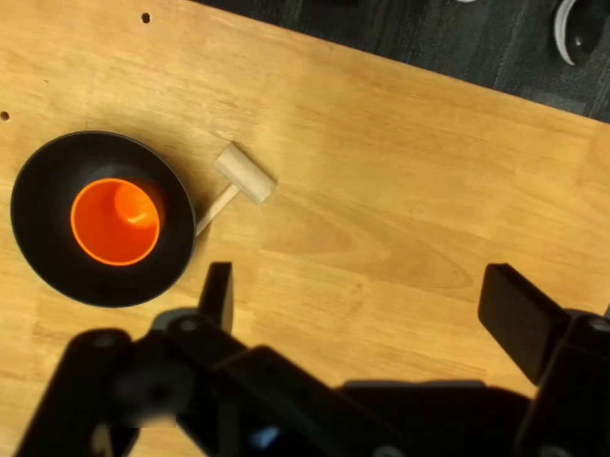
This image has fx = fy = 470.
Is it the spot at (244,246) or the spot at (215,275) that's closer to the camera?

The spot at (215,275).

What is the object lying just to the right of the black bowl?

It is a small wooden mallet.

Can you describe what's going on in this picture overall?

A robot gripper with dark fingers is held over a light wooden tabletop. On the left side of the table are a black bowl with an orange cup in it and a small wooden mallet beside it. A dark floor shows beyond the table's edge at the top.

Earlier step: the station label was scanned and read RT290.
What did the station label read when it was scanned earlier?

The station label read RT290.

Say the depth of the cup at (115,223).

47.2 cm.

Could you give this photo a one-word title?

Tabletop

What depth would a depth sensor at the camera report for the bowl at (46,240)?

46.4 cm.

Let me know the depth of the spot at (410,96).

46.4 cm.

